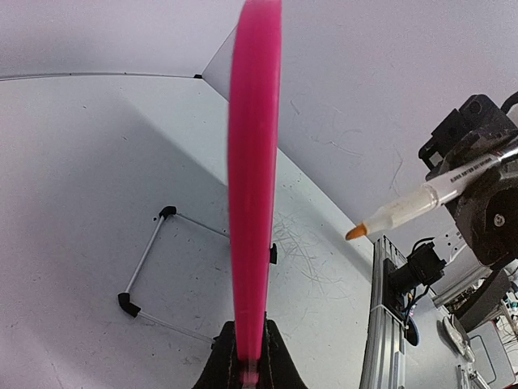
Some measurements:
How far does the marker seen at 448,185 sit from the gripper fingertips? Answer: About 8.6 cm.
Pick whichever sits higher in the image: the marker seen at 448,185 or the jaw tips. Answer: The marker seen at 448,185.
